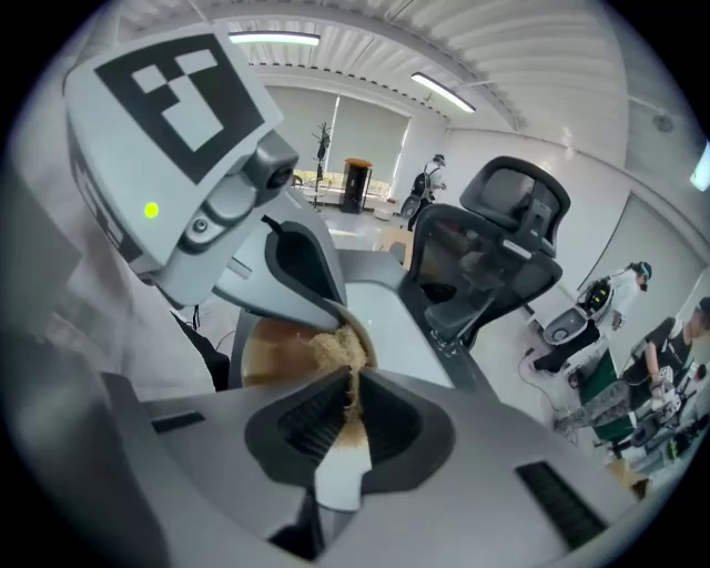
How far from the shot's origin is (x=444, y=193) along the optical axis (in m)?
3.51

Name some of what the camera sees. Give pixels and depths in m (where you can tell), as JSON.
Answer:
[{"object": "bowl", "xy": [273, 356], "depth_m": 0.129}, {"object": "tan scrubber", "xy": [332, 353]}]

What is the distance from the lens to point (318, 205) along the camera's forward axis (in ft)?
10.99

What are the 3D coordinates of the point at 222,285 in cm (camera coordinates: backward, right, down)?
(-8.3, -8.0, 0.1)

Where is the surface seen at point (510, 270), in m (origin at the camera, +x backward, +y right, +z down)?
(-0.423, 0.488, -0.045)

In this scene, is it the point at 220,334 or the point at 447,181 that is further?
the point at 447,181

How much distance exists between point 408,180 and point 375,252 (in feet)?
13.00

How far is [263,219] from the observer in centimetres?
10.5

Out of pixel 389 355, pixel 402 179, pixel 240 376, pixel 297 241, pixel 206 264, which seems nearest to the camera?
pixel 206 264

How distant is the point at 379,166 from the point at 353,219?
1.45m

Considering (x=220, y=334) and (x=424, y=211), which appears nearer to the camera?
(x=424, y=211)

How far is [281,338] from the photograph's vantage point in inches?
5.08

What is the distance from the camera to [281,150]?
7.8cm

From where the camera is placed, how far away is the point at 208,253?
0.238 ft

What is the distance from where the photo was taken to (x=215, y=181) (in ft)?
0.16

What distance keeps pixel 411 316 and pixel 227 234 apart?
0.40 metres

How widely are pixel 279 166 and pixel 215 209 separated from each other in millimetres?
42

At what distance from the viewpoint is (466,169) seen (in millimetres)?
2869
